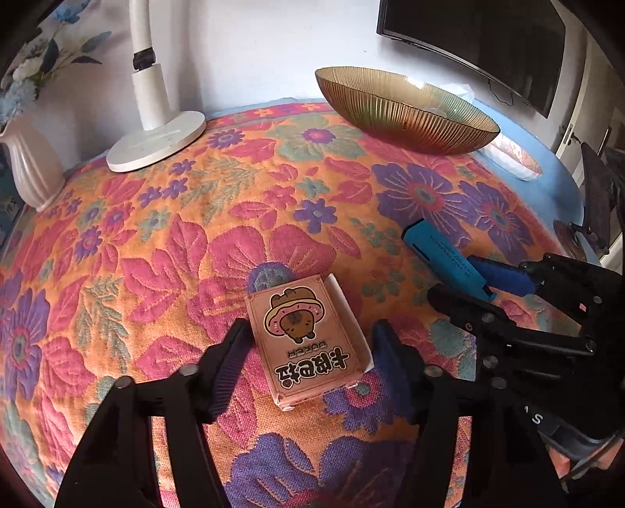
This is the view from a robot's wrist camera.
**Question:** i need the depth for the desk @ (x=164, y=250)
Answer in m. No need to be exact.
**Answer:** 0.15 m

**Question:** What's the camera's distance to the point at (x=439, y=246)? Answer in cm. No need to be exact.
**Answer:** 15 cm

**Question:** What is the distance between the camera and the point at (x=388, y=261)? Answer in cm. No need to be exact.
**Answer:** 15 cm

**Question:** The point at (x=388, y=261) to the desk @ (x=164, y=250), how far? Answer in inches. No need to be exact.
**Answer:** 6 in

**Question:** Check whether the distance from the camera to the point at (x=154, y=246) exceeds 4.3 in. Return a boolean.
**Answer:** True

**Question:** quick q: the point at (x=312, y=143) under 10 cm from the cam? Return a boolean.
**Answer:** False

